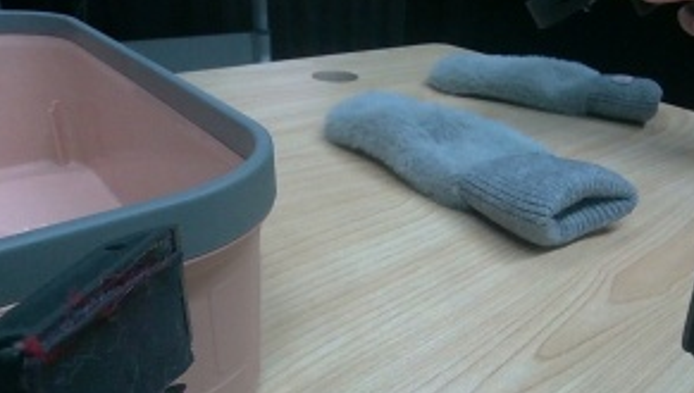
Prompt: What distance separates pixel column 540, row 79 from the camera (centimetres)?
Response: 48.5 cm

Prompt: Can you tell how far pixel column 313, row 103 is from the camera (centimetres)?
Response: 48.1 cm

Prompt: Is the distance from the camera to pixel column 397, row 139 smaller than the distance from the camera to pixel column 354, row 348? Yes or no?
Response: No

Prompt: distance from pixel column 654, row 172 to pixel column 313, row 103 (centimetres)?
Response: 28.8 cm

